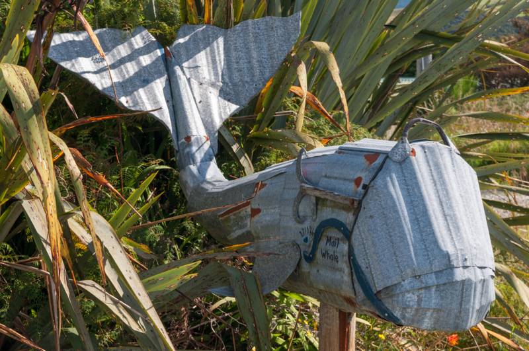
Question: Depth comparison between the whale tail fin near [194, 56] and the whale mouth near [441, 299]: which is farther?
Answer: the whale tail fin

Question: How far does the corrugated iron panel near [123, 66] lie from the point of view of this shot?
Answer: approximately 6 ft

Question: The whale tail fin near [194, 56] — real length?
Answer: approximately 2 ft

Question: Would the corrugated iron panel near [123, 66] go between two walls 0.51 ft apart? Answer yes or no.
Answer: no

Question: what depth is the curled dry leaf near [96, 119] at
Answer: approximately 4 ft

